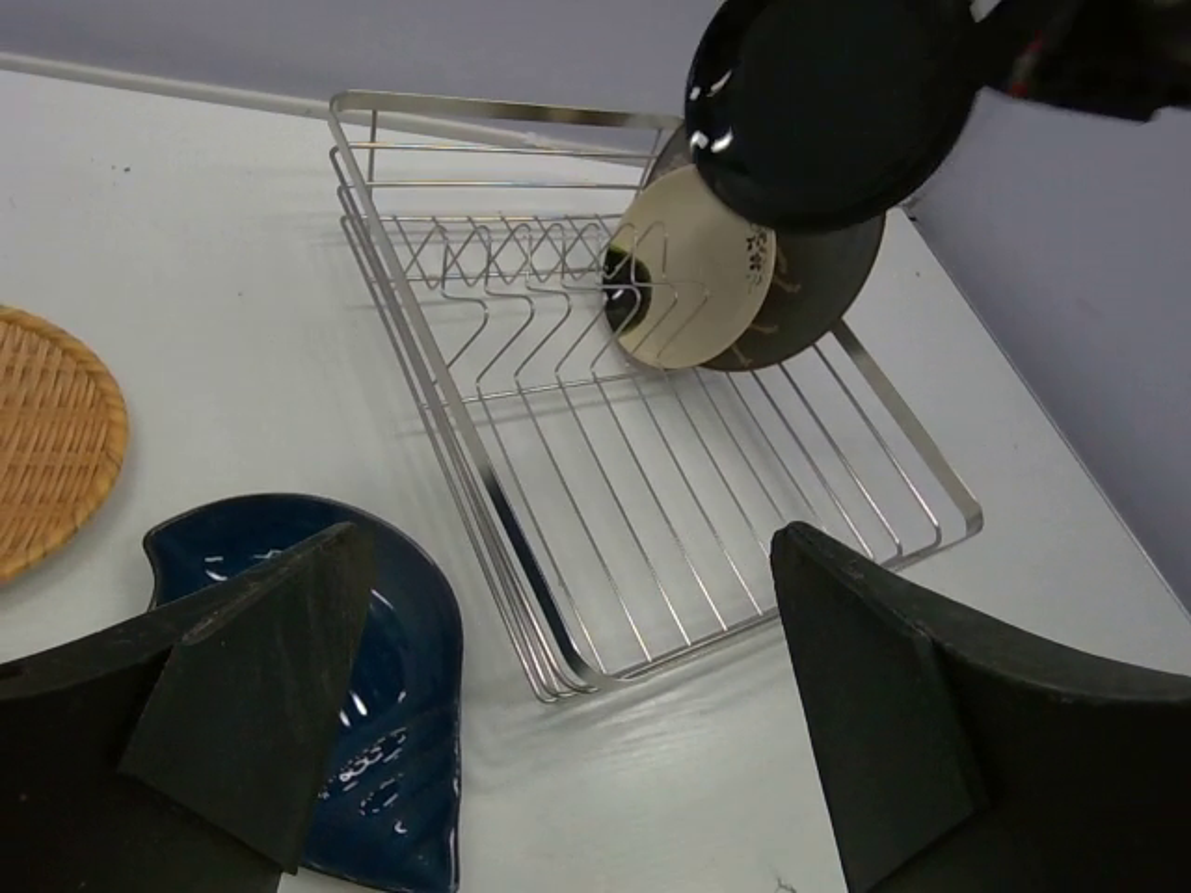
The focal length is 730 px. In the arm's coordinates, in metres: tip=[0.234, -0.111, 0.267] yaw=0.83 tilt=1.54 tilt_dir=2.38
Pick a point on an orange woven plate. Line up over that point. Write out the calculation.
Orange woven plate: at (64, 419)
Going straight down, the gripper lands at: (400, 788)
Gap right in the picture ~ -0.199 m
Gap up in the picture ~ 0.167 m
Picture right, in the arm's axes = (cos(yaw), sin(yaw)) = (cos(0.83), sin(0.83)) = (0.675, 0.738)
Picture up, in the arm's axes = (-sin(yaw), cos(yaw)) = (-0.738, 0.675)
Move = gap right * picture right + gap up * picture up = -0.199 * (0.675, 0.738) + 0.167 * (-0.738, 0.675) = (-0.258, -0.034) m
Goal = tip + move = (0.234, -0.111) + (-0.258, -0.034) = (-0.024, -0.145) m
Length of the move = sqrt((-0.258)**2 + (-0.034)**2) = 0.260 m
Lined up already (within 0.02 m)? 0.260 >= 0.02, so no
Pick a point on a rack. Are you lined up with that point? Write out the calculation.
Rack: at (622, 492)
Going straight down, the gripper lands at: (400, 788)
Gap right in the picture ~ 0.123 m
Gap up in the picture ~ 0.205 m
Picture right, in the arm's axes = (cos(yaw), sin(yaw)) = (cos(0.83), sin(0.83)) = (0.675, 0.738)
Picture up, in the arm's axes = (-sin(yaw), cos(yaw)) = (-0.738, 0.675)
Move = gap right * picture right + gap up * picture up = 0.123 * (0.675, 0.738) + 0.205 * (-0.738, 0.675) = (-0.068, 0.229) m
Goal = tip + move = (0.234, -0.111) + (-0.068, 0.229) = (0.166, 0.118) m
Length of the move = sqrt((-0.068)**2 + 0.229**2) = 0.239 m
Lined up (within 0.02 m)? 0.239 >= 0.02, so no
